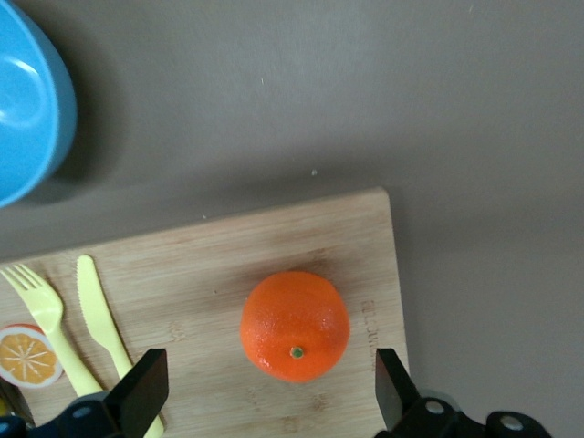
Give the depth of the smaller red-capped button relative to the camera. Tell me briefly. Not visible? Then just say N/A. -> N/A
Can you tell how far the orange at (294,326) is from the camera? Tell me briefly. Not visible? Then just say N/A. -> Roughly 8.6 in.
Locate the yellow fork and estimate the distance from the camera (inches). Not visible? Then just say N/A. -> (41,311), 10.5 in
